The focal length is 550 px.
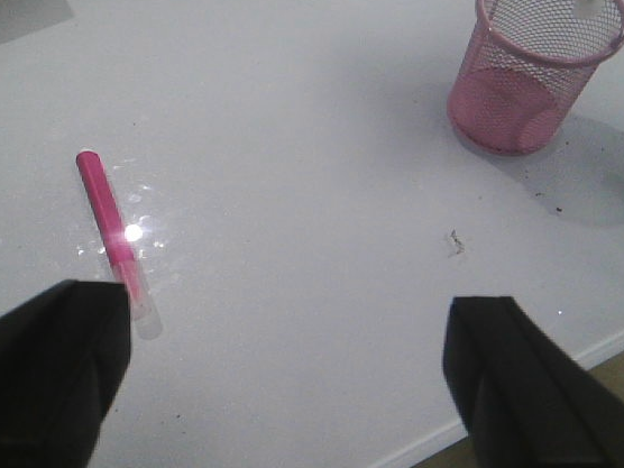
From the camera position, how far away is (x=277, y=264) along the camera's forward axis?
14.36 inches

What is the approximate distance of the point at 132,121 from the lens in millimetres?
418

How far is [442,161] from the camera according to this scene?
0.40 m

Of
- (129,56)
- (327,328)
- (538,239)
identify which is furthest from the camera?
(129,56)

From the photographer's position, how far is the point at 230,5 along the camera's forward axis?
18.73 inches

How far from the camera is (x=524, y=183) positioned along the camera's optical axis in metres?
0.39

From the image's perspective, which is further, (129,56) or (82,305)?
(129,56)

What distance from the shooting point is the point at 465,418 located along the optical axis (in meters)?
0.10

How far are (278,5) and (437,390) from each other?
0.34 metres

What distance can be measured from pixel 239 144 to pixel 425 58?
0.554 feet

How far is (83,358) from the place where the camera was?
0.281ft

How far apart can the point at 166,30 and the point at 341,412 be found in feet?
1.11

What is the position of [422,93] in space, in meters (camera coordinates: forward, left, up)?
(0.428, -0.086, 0.110)

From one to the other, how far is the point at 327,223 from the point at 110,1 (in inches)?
11.57

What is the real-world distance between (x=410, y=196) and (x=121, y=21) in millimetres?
294

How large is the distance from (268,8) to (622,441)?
0.46 metres

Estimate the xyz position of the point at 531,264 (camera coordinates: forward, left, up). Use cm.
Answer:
(36.4, -14.2, -1.9)

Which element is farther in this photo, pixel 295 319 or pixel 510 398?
pixel 295 319

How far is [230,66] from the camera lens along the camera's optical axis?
0.44 meters

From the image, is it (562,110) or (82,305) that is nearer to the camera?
(82,305)

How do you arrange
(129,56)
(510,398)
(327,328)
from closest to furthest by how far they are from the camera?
(510,398) < (327,328) < (129,56)

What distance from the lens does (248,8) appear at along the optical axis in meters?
0.47

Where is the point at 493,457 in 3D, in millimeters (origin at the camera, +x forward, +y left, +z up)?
(87, -27, -34)
